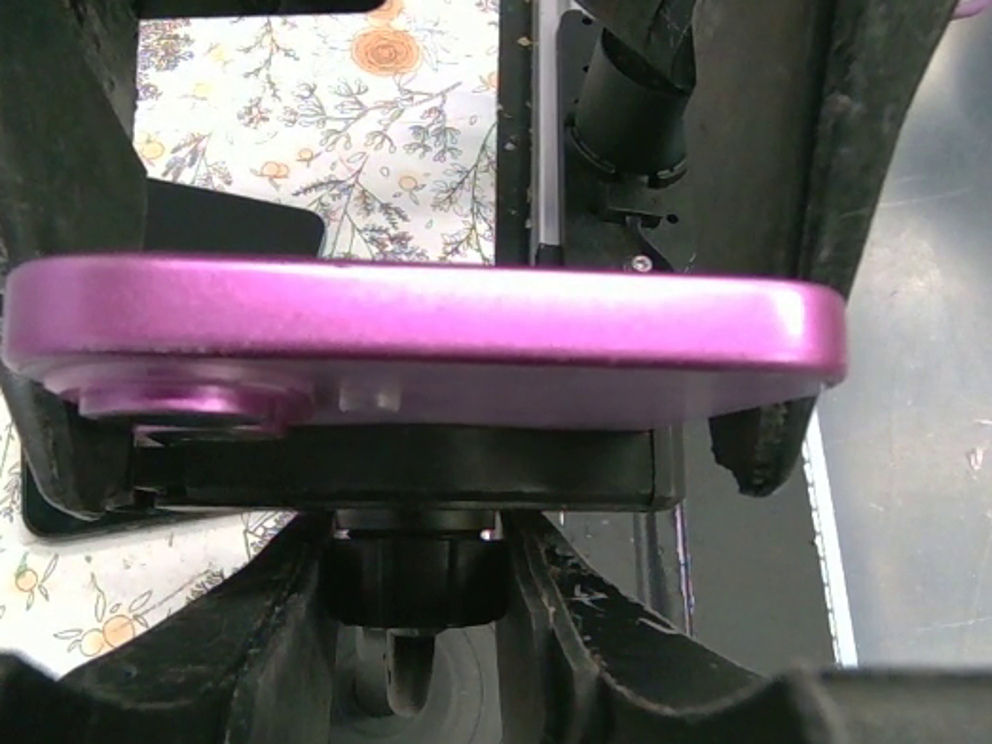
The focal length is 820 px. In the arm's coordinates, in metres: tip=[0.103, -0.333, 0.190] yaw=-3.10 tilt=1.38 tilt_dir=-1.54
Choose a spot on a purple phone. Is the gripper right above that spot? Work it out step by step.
Purple phone: at (186, 344)
Spot straight below the gripper: (394, 697)
Error right in the picture ≈ -0.023 m
Error up in the picture ≈ -0.022 m, ignoring height (the point only appears above the landing spot because of the viewpoint)
Picture right, in the arm's axes = (cos(yaw), sin(yaw)) = (cos(-3.10), sin(-3.10)) = (-0.999, -0.042)
Picture up, in the arm's axes = (-sin(yaw), cos(yaw)) = (0.042, -0.999)
Move = error right · picture right + error up · picture up = -0.023 · (-0.999, -0.042) + (-0.022) · (0.042, -0.999) = (0.022, 0.023) m
Goal = tip + move = (0.103, -0.333) + (0.022, 0.023) = (0.125, -0.310) m
Length of the move = √(0.022² + 0.023²) = 0.032 m
Lined up (within 0.02 m)? 0.032 ≥ 0.02, so no
